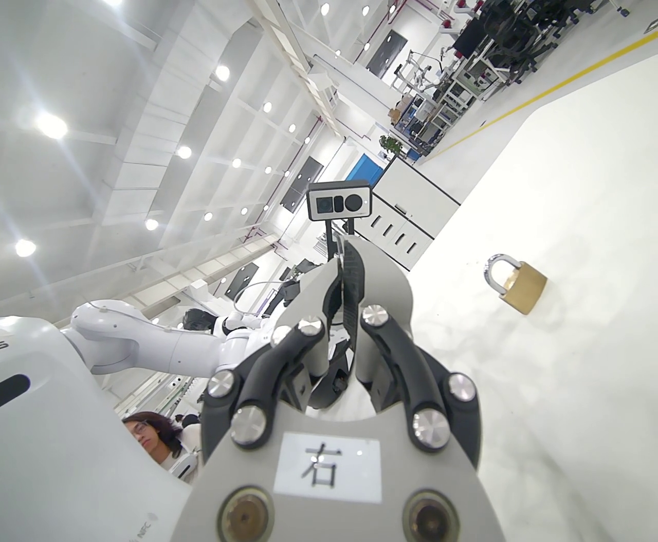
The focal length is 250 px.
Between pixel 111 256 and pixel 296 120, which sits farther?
pixel 296 120

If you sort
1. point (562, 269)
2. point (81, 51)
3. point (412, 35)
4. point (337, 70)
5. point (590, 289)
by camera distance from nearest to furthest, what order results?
1. point (590, 289)
2. point (562, 269)
3. point (81, 51)
4. point (337, 70)
5. point (412, 35)

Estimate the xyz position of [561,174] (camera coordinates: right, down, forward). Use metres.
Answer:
(0.304, -0.108, 0.311)

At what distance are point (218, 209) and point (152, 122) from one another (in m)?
2.606

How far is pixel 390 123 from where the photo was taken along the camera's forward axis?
5.481 metres

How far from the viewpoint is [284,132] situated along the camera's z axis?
6.182 metres

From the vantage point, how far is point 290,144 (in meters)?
6.636

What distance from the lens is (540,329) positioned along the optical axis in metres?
0.219

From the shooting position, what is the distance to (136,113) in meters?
3.014

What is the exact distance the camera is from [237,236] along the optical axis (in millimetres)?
6736

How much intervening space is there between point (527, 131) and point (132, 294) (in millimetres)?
6027

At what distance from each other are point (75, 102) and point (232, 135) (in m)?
2.631

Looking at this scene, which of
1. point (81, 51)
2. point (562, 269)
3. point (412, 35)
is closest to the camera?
point (562, 269)

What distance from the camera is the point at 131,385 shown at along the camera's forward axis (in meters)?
4.415

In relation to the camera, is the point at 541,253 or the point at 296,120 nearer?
the point at 541,253

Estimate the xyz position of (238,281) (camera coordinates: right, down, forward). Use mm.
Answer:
(-2521, 678, 6627)

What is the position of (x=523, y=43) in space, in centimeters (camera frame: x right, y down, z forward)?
(287.5, -318.8, 339.8)

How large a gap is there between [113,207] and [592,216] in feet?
15.525

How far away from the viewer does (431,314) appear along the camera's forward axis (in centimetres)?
40.8

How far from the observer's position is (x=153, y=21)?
2.597 metres

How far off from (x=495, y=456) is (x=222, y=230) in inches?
268.52

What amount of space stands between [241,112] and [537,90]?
4.645m

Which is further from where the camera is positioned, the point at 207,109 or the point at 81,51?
the point at 207,109
